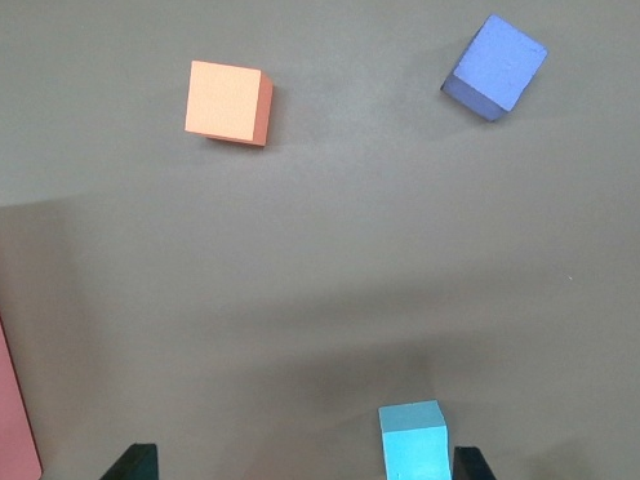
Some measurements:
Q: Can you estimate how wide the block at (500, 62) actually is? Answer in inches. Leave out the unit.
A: 2.3
